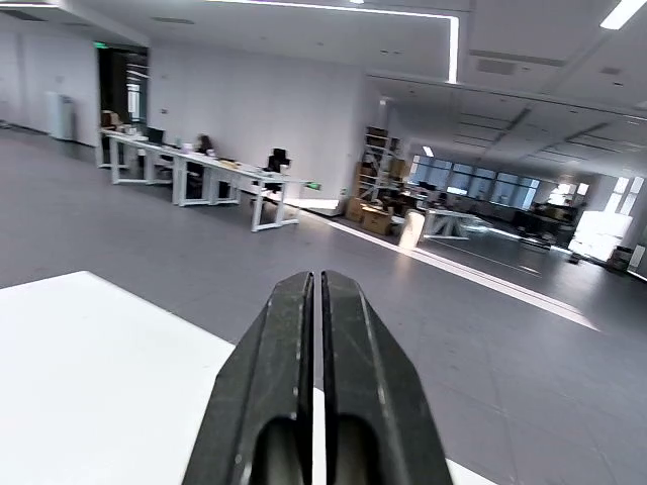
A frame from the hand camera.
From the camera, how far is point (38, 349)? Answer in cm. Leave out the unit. 44.4
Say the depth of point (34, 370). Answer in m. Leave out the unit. 0.410
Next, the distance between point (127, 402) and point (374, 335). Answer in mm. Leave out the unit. 457
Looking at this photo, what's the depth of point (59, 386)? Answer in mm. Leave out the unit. 397
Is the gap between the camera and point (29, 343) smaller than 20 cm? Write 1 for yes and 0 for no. 0
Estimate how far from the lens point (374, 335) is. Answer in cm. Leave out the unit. 6.5
